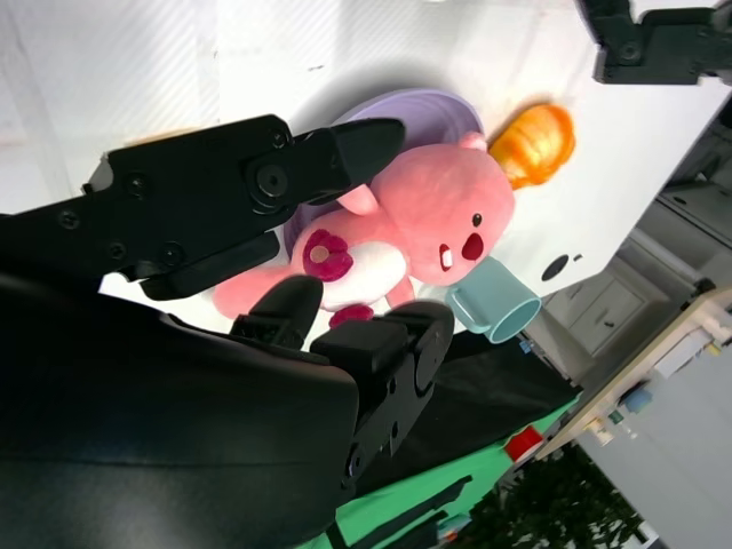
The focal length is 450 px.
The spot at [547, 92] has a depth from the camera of 42.3 cm.
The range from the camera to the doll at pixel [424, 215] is 31.7 cm.
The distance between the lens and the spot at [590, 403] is 213.9 cm.
